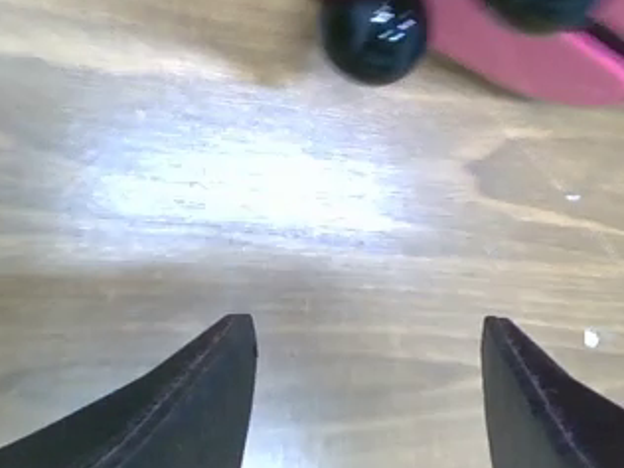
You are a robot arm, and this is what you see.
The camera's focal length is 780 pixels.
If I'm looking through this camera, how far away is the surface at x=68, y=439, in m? Roughly 0.092 meters.
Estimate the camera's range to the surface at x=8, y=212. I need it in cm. Roughly 19.7 centimeters.
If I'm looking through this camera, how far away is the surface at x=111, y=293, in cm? Roughly 20.9 centimeters.
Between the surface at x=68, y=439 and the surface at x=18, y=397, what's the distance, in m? Roughly 0.119 meters.
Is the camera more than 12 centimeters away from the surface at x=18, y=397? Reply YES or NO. YES.
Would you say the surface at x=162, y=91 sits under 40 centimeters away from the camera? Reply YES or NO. YES.
